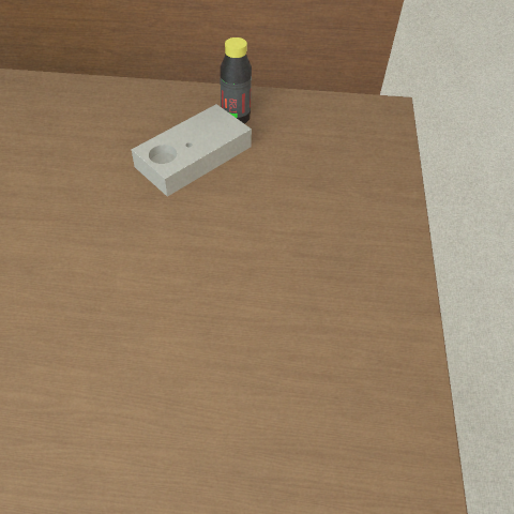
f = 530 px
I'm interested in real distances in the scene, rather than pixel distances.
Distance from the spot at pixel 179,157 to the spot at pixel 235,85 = 5.5 inches
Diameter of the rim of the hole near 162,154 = 1.5 inches
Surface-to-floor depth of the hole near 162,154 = 0.6 inches
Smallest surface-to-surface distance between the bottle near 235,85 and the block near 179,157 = 0.3 inches
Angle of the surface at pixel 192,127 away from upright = 90 deg
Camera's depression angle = 52 deg
